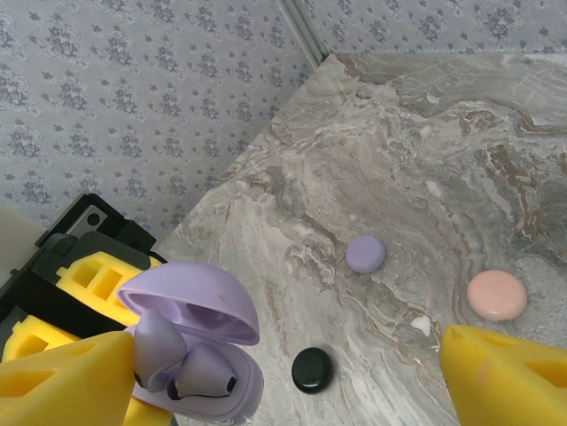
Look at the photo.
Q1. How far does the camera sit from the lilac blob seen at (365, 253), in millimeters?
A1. The lilac blob seen at (365, 253) sits about 429 millimeters away.

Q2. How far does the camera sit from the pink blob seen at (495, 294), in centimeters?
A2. 33 centimeters.

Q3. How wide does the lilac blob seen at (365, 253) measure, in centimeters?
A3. It's about 5 centimeters across.

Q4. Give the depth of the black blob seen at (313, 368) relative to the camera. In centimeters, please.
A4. It's 38 centimeters away.

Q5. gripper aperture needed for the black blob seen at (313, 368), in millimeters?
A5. Around 47 millimeters across.

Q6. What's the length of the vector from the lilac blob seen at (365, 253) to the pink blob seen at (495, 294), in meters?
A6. 0.15 meters or so.

